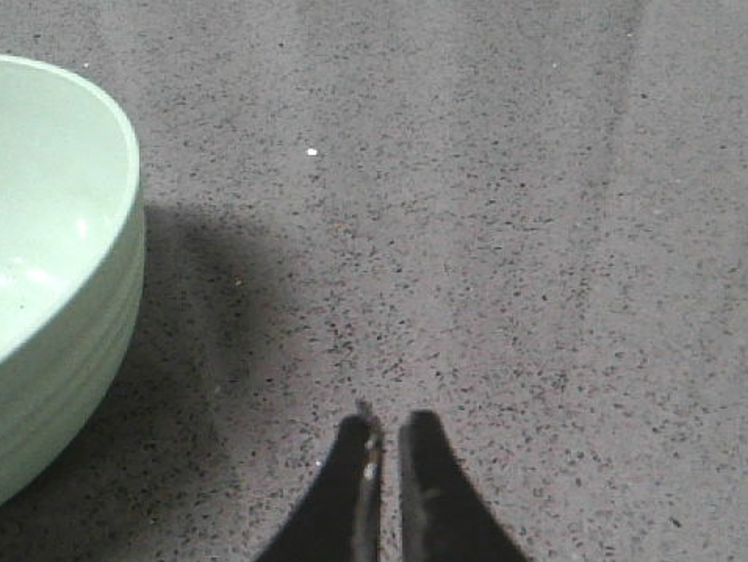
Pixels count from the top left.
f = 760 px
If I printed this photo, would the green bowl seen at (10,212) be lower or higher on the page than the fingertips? higher
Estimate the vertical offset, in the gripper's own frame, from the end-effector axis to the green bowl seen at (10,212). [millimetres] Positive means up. -22
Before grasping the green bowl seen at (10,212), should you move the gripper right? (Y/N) N
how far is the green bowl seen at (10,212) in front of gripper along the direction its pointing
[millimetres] 205
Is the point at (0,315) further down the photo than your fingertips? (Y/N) N
